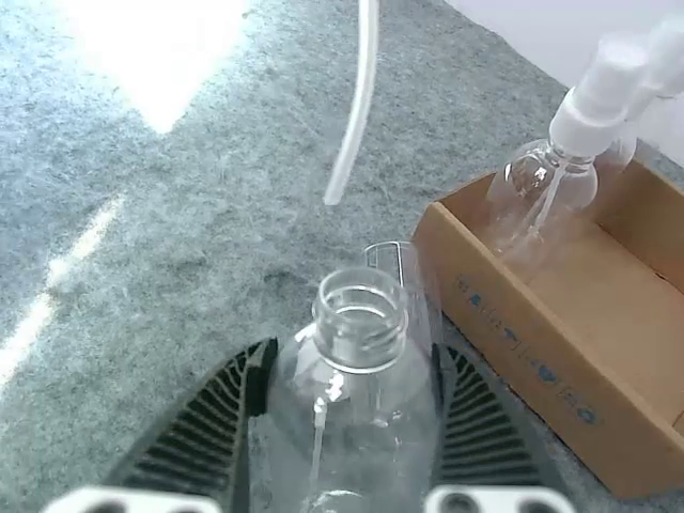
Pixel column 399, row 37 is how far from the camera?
Looks like 45.7 centimetres.
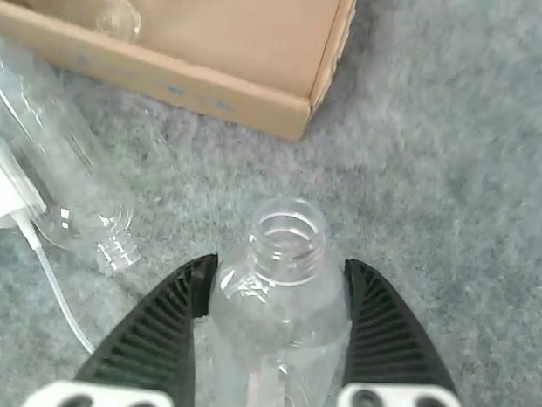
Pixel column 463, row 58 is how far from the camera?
Looks like 23.6 centimetres.
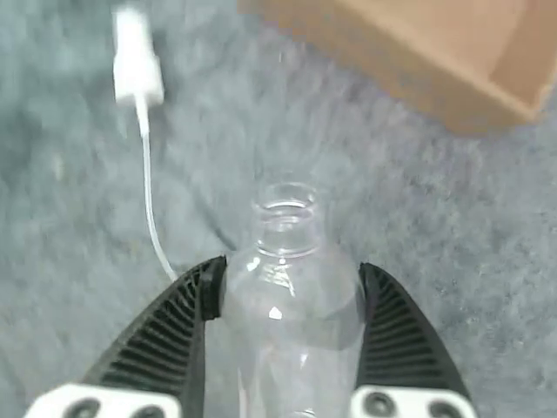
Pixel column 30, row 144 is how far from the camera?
Looks like 21.3 centimetres.
